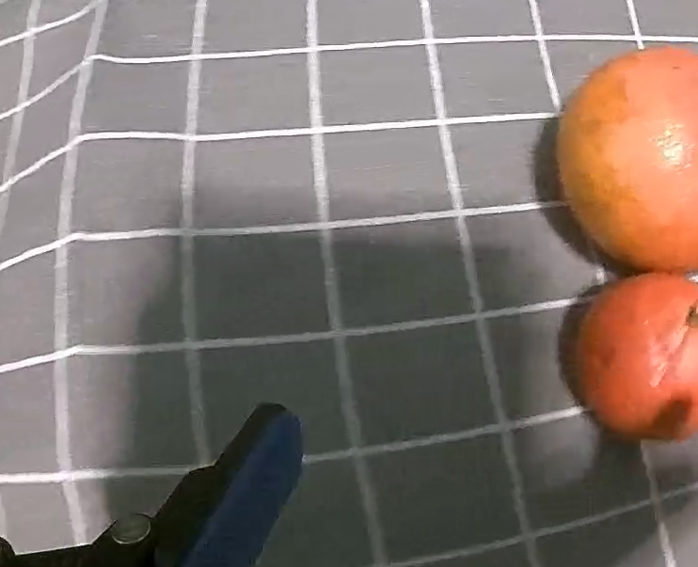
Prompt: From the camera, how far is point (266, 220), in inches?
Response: approx. 6.7 inches

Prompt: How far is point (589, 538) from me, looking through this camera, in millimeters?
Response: approx. 142 millimeters

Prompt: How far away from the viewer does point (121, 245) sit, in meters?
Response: approx. 0.161 meters

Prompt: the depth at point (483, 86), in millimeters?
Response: approx. 184 millimeters

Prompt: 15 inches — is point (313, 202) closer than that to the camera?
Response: yes

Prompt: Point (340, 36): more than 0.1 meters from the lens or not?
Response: yes

